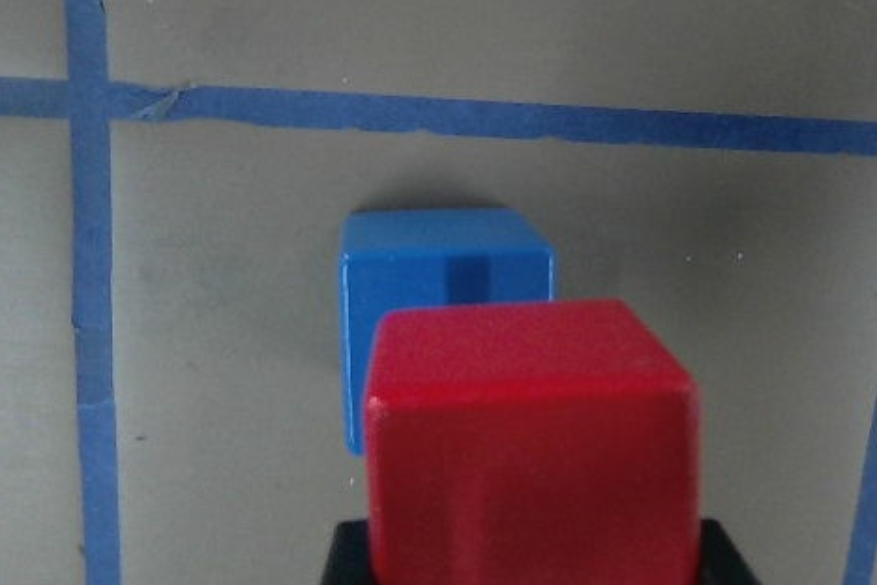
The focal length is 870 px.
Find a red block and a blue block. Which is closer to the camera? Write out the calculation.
Red block: pixel (531, 426), depth ≈ 12.7 cm
Blue block: pixel (407, 257), depth ≈ 19.5 cm
Comparison: 12.7 < 19.5
Answer: red block
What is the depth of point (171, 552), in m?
0.257
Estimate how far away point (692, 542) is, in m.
0.132
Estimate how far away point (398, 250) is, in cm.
19.8
